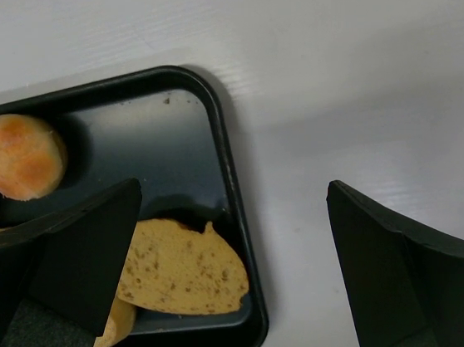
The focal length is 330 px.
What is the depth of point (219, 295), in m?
0.25
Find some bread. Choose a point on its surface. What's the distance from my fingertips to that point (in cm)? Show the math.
Where the fingertips would meet: at (232, 187), depth ≈ 14.9 cm
Bread: at (22, 158), depth ≈ 23.5 cm
Ahead = object depth − fingertip depth = 23.5 − 14.9 = 8.6 cm
Right of the fingertips ≈ -15.6 cm
Down from the fingertips ≈ -1.0 cm
Straight-line distance = √(ahead² + right² + down²) = √(8.6² + (-15.6)² + (-1.0)²) = 17.8 cm
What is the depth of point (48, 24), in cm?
25.0
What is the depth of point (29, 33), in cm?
25.4
